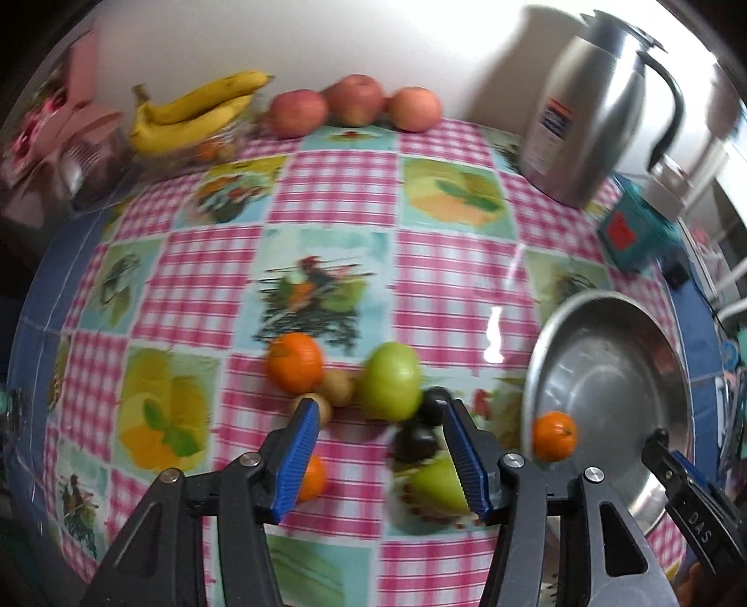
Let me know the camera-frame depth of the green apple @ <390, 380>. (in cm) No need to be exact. ~16 cm
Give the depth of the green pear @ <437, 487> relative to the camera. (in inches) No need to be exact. ~6 in
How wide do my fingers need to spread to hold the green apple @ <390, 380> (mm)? ~35 mm
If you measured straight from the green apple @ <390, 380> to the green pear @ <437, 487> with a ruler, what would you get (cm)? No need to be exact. ~7 cm
